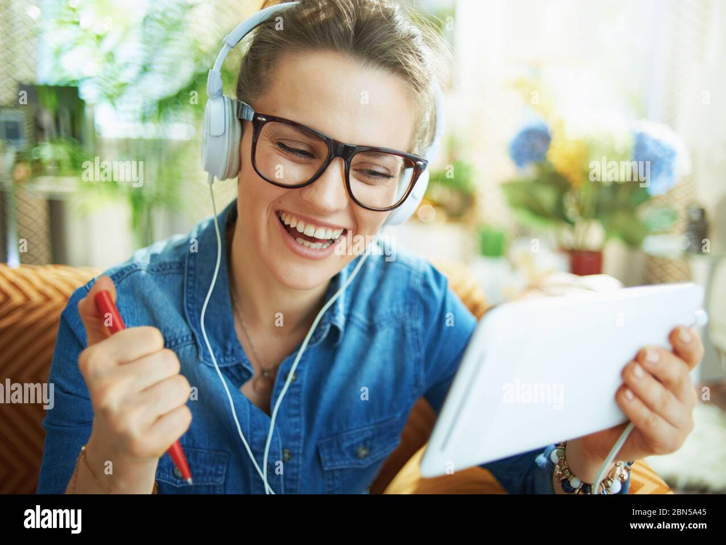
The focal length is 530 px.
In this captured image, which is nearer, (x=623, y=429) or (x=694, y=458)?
(x=623, y=429)

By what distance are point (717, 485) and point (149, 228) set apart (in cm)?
163

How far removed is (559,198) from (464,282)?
0.80m

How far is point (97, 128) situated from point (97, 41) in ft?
0.86

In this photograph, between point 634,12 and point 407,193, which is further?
point 634,12

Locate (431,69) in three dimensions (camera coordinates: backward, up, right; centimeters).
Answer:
(-68, 26, 9)

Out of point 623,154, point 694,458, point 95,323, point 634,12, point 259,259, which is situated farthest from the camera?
point 634,12

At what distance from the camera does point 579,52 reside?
2630 millimetres

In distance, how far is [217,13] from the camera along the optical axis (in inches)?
67.2

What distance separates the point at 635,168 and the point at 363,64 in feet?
3.54

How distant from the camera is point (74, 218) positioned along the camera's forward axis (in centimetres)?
201

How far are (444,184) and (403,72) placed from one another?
2.25 meters

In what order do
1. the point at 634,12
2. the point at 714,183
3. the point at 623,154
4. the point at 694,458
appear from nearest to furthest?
the point at 694,458
the point at 623,154
the point at 714,183
the point at 634,12

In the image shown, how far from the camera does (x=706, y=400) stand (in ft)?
4.14

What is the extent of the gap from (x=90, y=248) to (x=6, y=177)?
1.91 ft

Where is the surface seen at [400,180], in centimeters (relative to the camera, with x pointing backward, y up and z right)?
(-66, 12, 5)

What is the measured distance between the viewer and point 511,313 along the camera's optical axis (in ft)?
1.47

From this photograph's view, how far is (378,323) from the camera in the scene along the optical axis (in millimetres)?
808

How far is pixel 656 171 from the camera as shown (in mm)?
1343

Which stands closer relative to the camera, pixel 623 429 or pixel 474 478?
pixel 623 429

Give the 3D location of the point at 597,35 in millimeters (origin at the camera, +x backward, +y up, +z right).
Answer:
(-2575, 1154, 1144)

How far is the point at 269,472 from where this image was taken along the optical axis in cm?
73

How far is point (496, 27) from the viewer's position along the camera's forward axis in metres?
2.86
